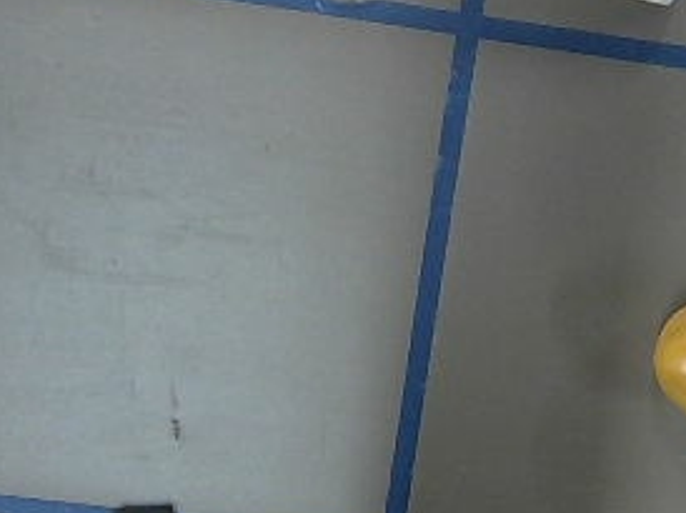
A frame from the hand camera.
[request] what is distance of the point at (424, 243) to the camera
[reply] 0.509 metres.
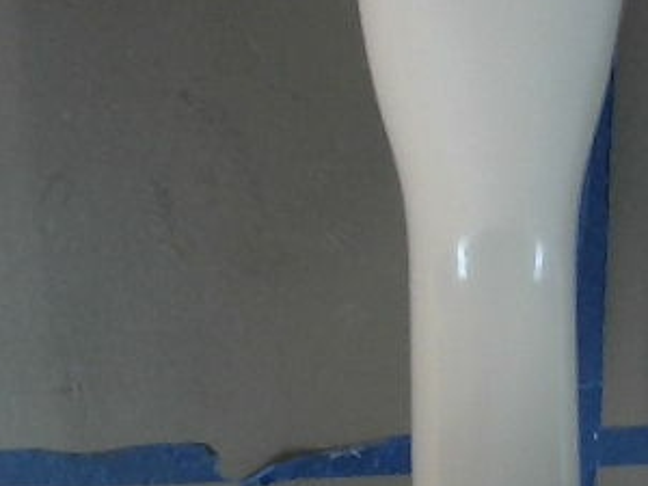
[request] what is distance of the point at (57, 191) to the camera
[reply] 0.216 metres.
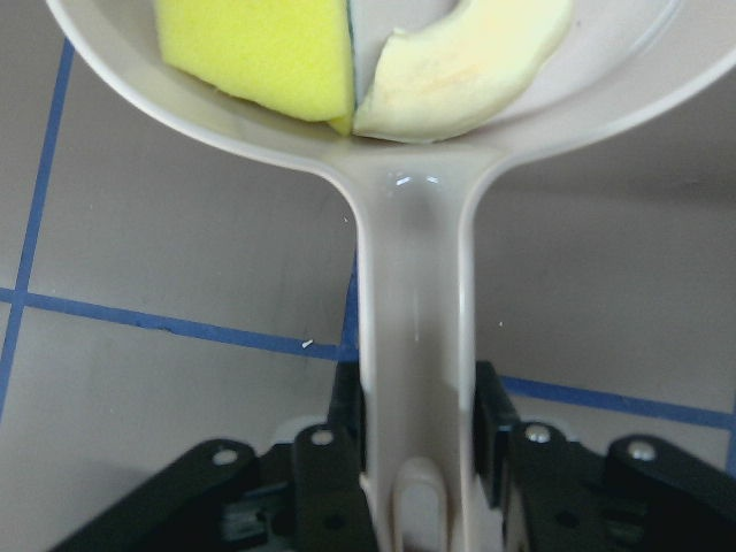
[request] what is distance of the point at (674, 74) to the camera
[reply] 0.148 metres.
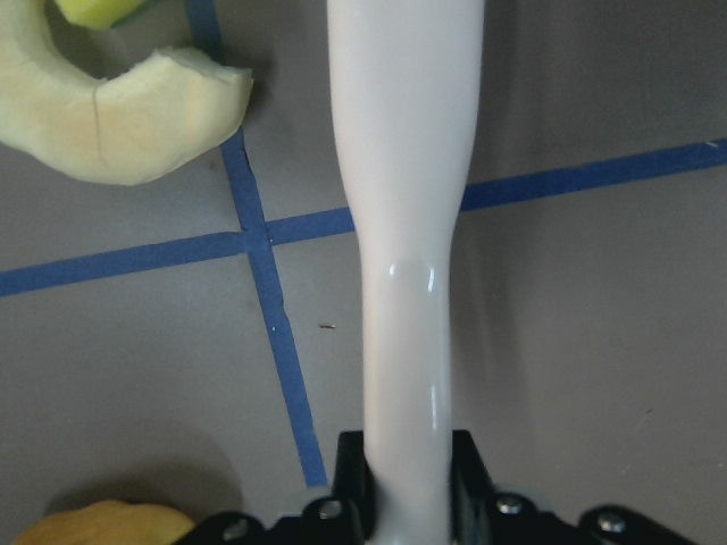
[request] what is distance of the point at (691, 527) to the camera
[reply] 0.252 metres.
